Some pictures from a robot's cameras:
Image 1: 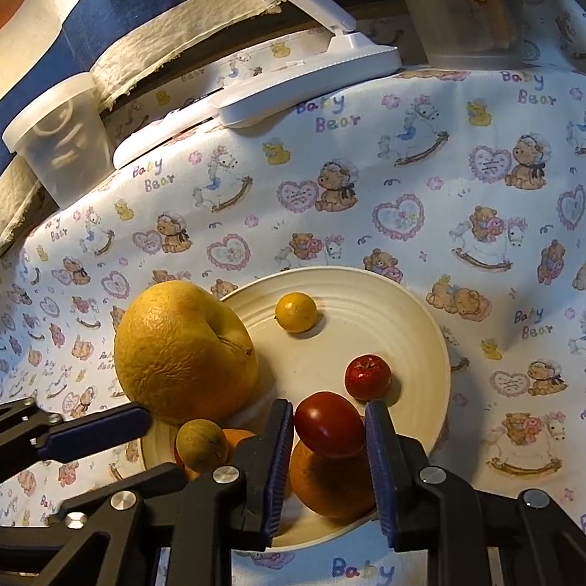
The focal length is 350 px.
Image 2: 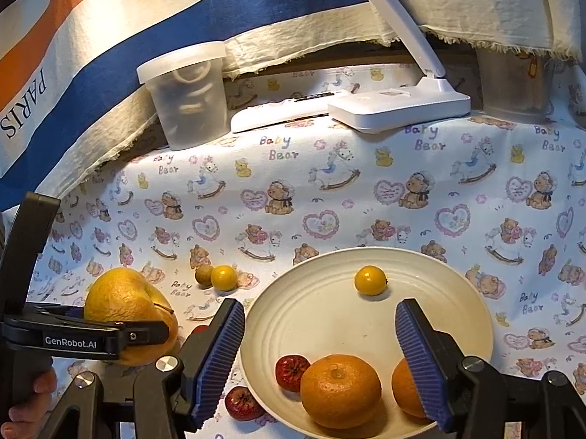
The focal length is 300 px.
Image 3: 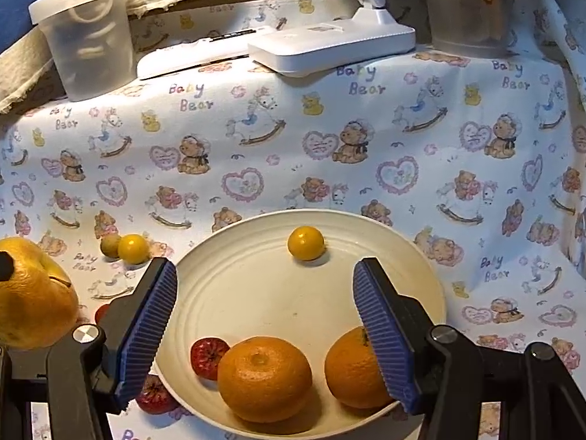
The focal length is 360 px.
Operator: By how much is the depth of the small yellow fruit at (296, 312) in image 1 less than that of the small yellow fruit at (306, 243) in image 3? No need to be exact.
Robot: 0.04 metres
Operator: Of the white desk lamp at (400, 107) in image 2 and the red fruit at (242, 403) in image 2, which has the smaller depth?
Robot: the red fruit
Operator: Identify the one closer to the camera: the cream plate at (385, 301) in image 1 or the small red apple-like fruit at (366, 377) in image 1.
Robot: the small red apple-like fruit
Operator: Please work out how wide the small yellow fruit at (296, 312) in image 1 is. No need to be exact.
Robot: 0.03 metres
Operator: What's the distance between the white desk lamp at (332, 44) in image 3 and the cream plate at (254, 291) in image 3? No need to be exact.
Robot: 0.19 metres
